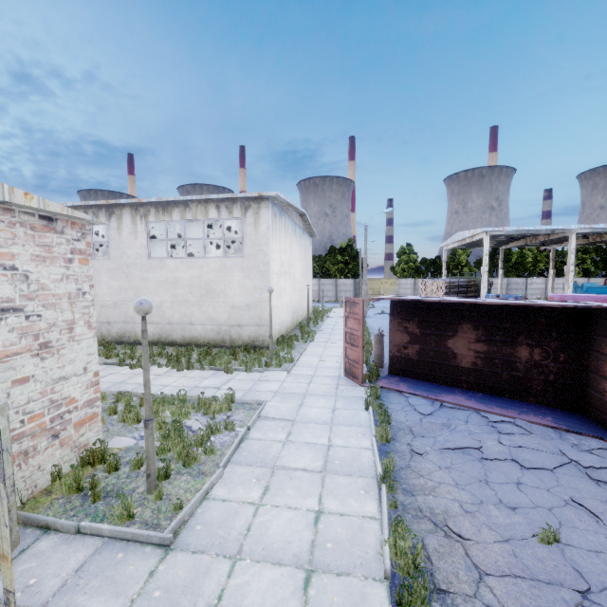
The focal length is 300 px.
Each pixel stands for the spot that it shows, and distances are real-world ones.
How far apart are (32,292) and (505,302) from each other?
1043 centimetres

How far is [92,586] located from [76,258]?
5397 mm

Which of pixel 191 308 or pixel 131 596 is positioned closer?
pixel 131 596

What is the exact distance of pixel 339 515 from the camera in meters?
4.88

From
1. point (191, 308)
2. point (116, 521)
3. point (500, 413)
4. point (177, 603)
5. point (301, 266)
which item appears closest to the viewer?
point (177, 603)

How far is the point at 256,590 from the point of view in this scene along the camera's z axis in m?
3.71

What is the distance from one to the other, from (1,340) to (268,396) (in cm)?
663

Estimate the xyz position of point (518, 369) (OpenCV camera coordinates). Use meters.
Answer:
(6.38, 1.96, 9.02)

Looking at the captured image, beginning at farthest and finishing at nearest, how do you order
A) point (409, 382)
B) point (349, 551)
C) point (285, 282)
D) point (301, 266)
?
point (301, 266), point (285, 282), point (409, 382), point (349, 551)

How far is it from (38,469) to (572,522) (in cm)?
897

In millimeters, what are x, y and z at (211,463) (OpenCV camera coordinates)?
(-1911, 3303, 6273)

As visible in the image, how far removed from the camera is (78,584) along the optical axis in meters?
3.79

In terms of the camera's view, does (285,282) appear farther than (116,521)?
Yes

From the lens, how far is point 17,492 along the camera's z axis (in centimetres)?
510

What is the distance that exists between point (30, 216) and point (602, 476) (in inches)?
450

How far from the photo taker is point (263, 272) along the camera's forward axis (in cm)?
1592

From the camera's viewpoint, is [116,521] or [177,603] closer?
[177,603]

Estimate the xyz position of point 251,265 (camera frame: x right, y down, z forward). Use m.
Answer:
(-2.72, -2.02, 15.99)

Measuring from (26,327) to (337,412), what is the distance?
23.6ft

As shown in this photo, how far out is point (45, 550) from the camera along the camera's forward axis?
4266 mm

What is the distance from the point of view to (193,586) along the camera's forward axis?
376 centimetres

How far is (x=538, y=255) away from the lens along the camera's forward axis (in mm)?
52188

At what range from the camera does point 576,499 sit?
5.09 m
